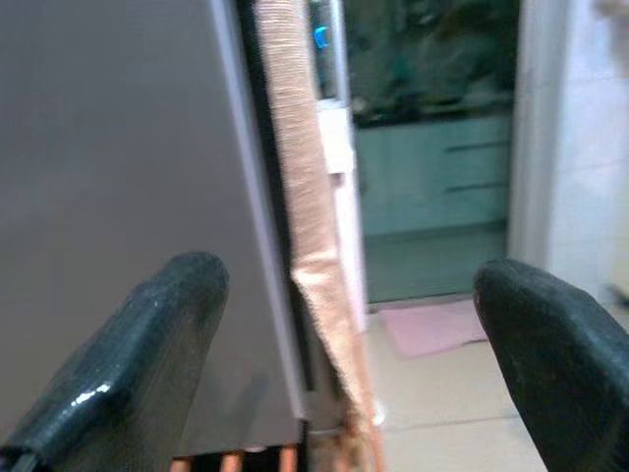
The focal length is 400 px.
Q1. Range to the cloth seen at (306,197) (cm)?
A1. 26.8 cm

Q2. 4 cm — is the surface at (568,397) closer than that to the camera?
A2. nope

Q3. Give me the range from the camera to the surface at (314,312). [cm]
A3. 28.0 cm

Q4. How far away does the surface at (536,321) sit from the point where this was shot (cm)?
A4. 7.4 cm

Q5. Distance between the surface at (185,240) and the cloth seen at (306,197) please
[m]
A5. 0.086 m

